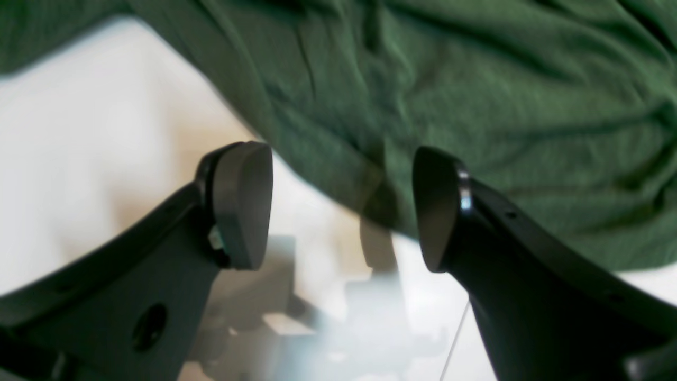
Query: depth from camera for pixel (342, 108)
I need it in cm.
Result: 14.4
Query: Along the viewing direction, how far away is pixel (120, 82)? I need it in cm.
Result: 13.7
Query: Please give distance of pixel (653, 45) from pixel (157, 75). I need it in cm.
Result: 27.5
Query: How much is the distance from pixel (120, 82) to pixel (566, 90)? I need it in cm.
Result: 23.2
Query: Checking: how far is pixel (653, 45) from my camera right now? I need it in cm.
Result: 16.6
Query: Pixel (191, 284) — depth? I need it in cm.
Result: 7.6
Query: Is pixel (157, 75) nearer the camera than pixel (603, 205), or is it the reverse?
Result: pixel (157, 75)
